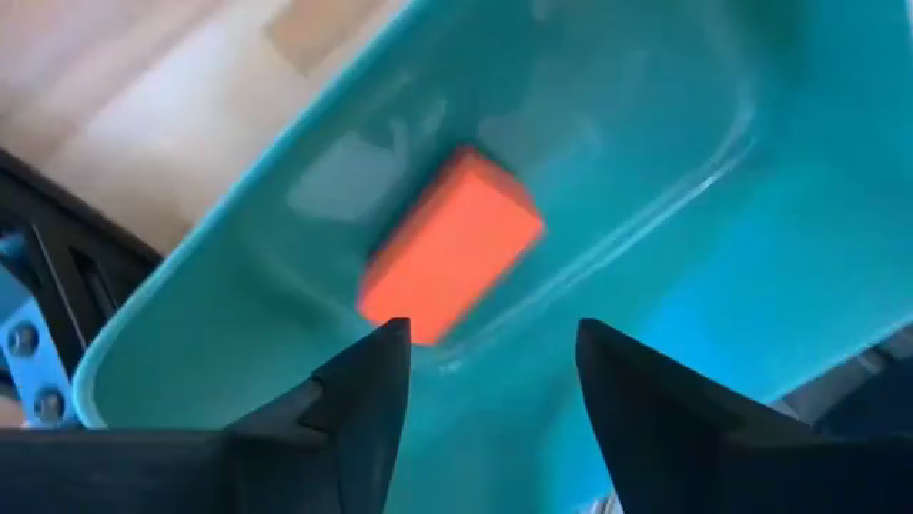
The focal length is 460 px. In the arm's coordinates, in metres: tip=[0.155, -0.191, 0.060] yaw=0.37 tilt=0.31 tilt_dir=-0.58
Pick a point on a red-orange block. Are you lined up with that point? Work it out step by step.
Red-orange block: at (450, 246)
Spot straight below the gripper: (469, 252)
Offset right in the image ≈ -0.006 m
Offset up in the image ≈ 0.002 m
Image right, in the arm's axes = (cos(yaw), sin(yaw)) = (cos(0.37), sin(0.37)) = (0.932, 0.362)
Image up, in the arm's axes = (-sin(yaw), cos(yaw)) = (-0.362, 0.932)
Move = offset right × image right + offset up × image up = -0.006 × (0.932, 0.362) + 0.002 × (-0.362, 0.932) = (-0.006, 0.000) m
Target = tip + move = (0.155, -0.191) + (-0.006, 0.000) = (0.149, -0.191) m
Length of the move = √((-0.006)² + 0.000²) = 0.006 m
Lined up (within 0.02 m)? 0.006 < 0.02, so yes
